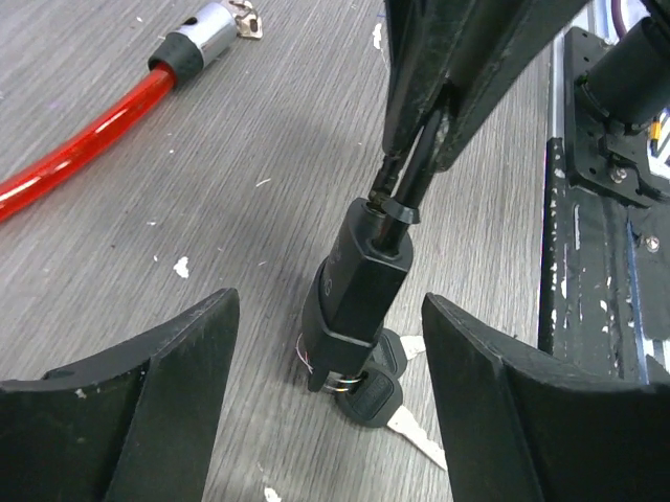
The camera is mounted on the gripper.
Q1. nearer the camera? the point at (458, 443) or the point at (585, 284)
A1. The point at (458, 443)

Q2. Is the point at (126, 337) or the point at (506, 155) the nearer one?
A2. The point at (126, 337)

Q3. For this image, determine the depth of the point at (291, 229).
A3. 217 millimetres

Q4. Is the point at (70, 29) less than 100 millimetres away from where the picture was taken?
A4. No

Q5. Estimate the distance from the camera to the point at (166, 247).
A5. 194 millimetres

